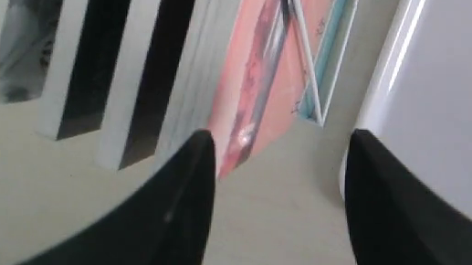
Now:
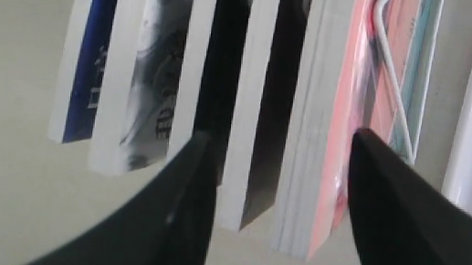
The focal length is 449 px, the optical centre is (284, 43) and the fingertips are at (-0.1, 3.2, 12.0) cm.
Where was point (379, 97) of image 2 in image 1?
[288, 50]
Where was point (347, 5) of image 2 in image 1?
out of view
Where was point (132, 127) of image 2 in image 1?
[10, 54]
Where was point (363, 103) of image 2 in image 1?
[267, 51]
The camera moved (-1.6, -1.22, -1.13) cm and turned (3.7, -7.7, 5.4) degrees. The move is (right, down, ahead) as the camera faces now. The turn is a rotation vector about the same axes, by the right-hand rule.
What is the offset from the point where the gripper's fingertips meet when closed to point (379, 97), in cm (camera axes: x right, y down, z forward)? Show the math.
In image 1: (288, 50)
Lens distortion: small
With the camera's turn undone = (288, 50) rotated by (-3.7, 7.7, -5.4) degrees = (351, 76)
Shift in x = 351 - 379 = -28 px
Pixels from centre = 351 - 284 = 67 px
Depth = (focal length · move right - pixels from centre · move ahead) / shift = (449 · (-1.6) - 67 · (-1.13)) / (-28) = (-718.4 - (-75.71)) / (-28) = -642.69 / (-28) = 23.0 cm
Right of the camera = (x - centre x) · depth / focal length = (379 - 284) · 23.0 / 449 = 4.9 cm
Down from the camera = (y - centre y) · depth / focal length = (97 - 43) · 23.0 / 449 = 2.8 cm
From the fingertips = (right, down, depth) - fingertips = (4.9, 2.8, 23.0) - (-0.1, 3.2, 12.0) = (5.0, -0.4, 11.0) cm
Would the fingertips close on that exact spot? no
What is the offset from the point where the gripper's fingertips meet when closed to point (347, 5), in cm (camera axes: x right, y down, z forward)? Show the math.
In image 1: out of view, so can't triangulate
Depth ≈ 16.2 cm
Right of the camera = (x - centre x) · depth / focal length = (347 - 284) · 16.2 / 449 = 2.3 cm
Down from the camera = (y - centre y) · depth / focal length = (5 - 43) · 16.2 / 449 = -1.4 cm
From the fingertips = (right, down, depth) - fingertips = (2.3, -1.4, 16.2) - (-0.1, 3.2, 12.0) = (2.4, -4.6, 4.2) cm
Would the fingertips close on that exact spot? no
